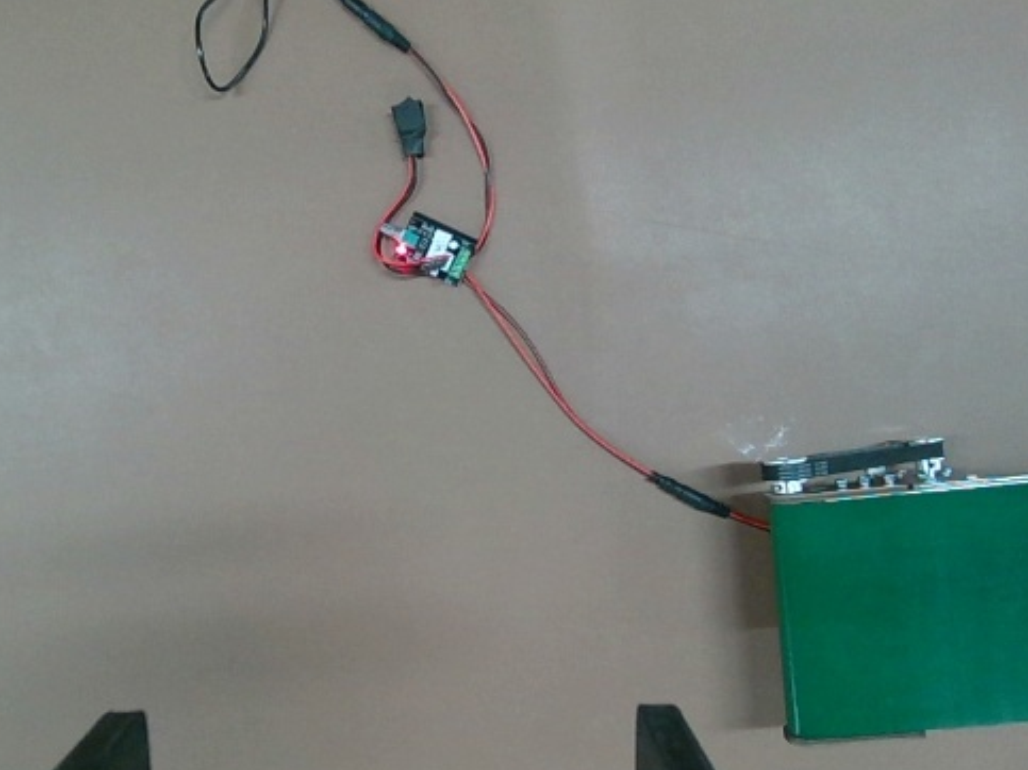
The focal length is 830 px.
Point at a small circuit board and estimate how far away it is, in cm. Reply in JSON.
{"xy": [430, 245], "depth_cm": 56.5}
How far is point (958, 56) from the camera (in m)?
0.545
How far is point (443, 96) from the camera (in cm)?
56.9
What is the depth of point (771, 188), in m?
0.558
